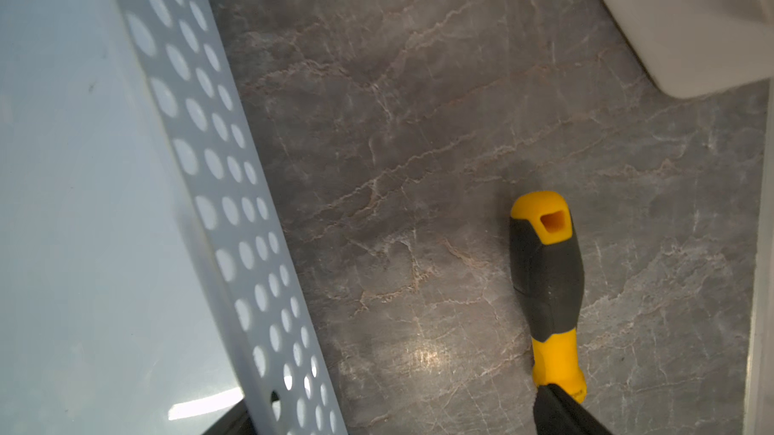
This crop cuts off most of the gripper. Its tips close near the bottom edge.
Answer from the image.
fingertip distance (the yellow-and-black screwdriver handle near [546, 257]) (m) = 0.09
